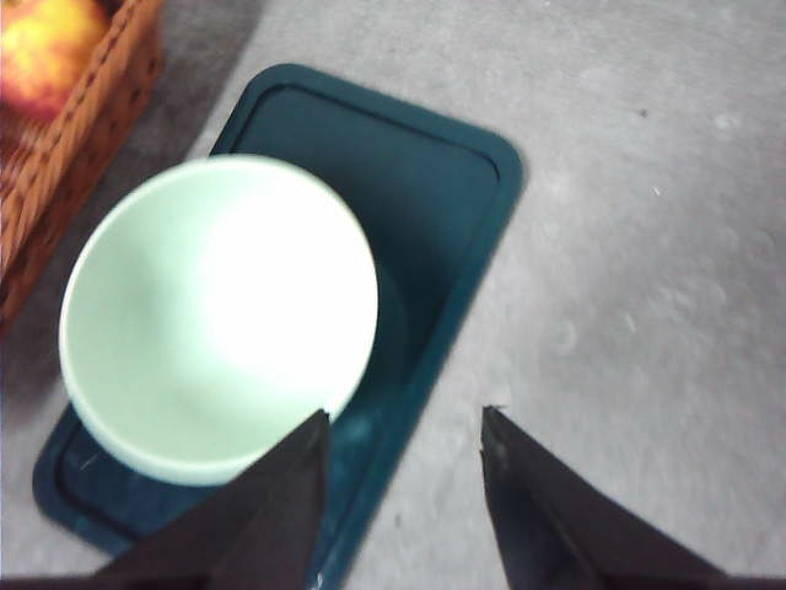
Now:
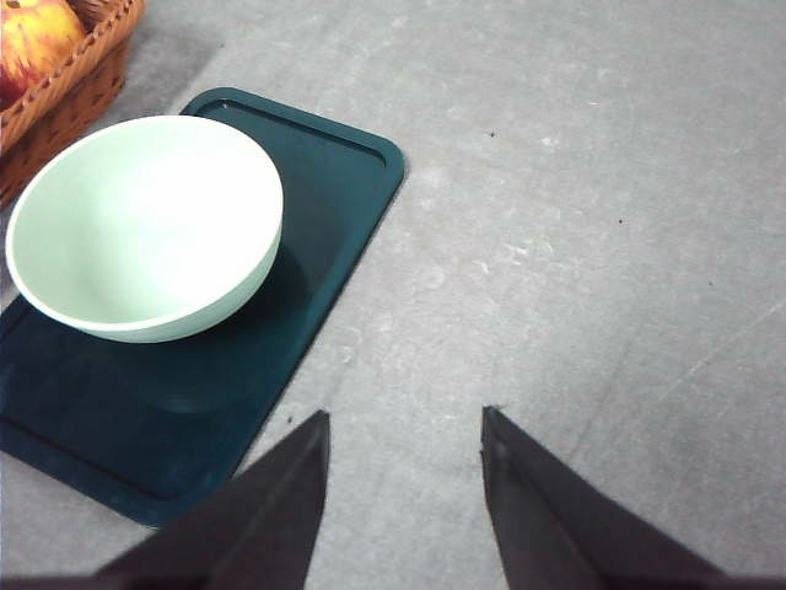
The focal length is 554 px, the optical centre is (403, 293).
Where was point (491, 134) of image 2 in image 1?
[643, 113]
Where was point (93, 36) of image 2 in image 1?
[114, 32]
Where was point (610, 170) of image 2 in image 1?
out of view
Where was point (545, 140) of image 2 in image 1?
[721, 120]
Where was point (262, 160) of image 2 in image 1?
[347, 227]
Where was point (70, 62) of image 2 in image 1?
[92, 77]
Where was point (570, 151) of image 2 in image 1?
[755, 137]
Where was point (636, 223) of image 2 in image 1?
out of view
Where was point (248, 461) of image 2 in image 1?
[356, 573]
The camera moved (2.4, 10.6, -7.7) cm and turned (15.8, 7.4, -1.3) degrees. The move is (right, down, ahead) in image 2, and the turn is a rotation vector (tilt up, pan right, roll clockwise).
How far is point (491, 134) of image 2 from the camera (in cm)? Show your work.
Same point in image 1: (643, 113)
Lens distortion: small
Corrected for the turn = (643, 113) rotated by (-15.8, -7.4, 1.3) degrees = (555, 280)
Disparity in y = 280 − 134 = 146 px
Pixels from centre = 280 − 293 = -13 px
Depth = (focal length × move down − pixels from centre × move ahead) / disparity = (554 × 10.6 − (-13) × (-7.7)) / 146 = (5872.4 − 100.1) / 146 = 5772.3 / 146 = 39.5 cm
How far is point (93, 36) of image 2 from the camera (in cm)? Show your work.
Same point in image 1: (114, 32)
Lens distortion: small
Corrected for the turn = (114, 32) rotated by (-15.8, -7.4, 1.3) degrees = (52, 182)
Disparity in y = 182 − 36 = 146 px
Pixels from centre = 182 − 293 = -111 px
Depth = (focal length × move down − pixels from centre × move ahead) / disparity = (554 × 10.6 − (-111) × (-7.7)) / 146 = (5872.4 − 854.7) / 146 = 5017.7 / 146 = 34.4 cm
